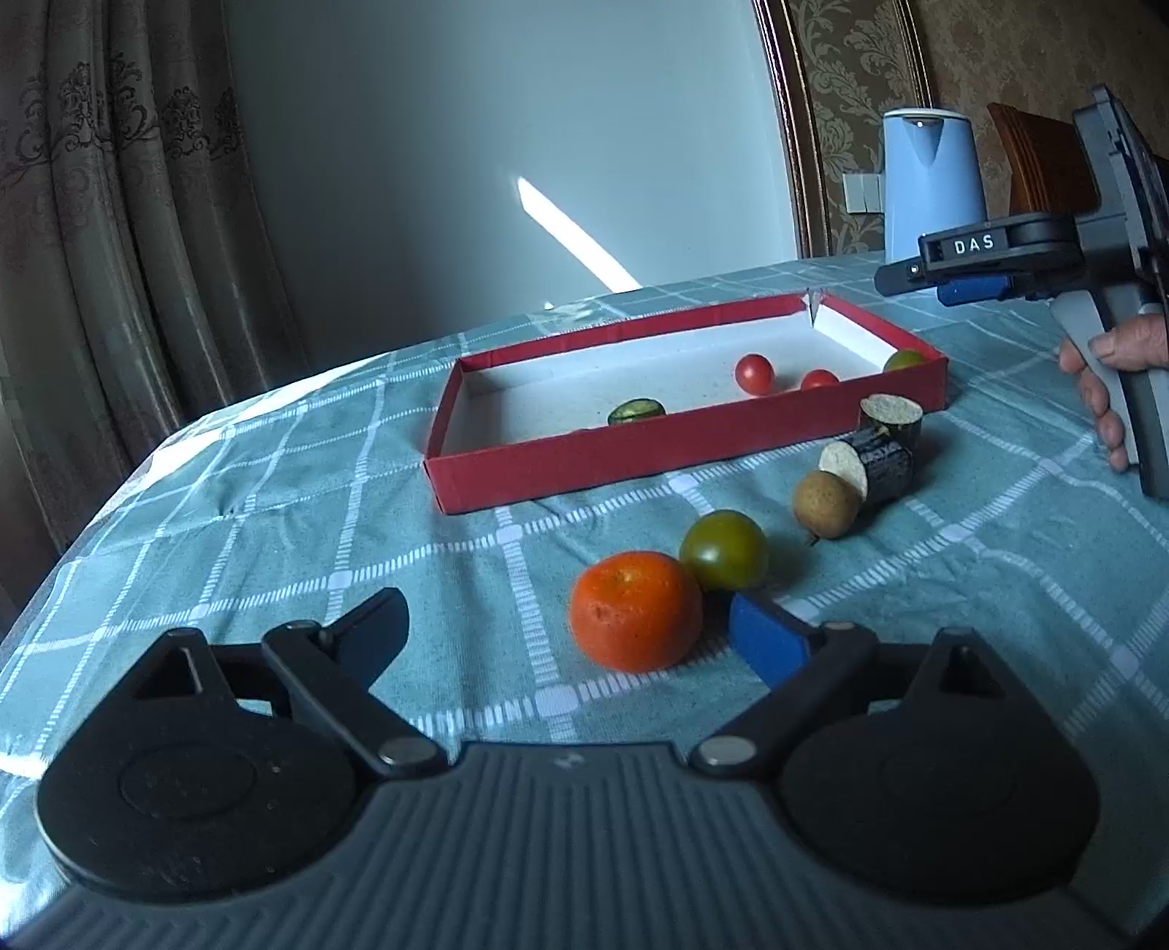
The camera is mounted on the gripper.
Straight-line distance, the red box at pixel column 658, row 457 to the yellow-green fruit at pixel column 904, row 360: 0.169 m.
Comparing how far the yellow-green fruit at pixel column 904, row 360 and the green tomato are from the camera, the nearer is the green tomato.
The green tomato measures 0.032 m across.
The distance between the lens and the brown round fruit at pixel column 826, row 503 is 0.201 m.
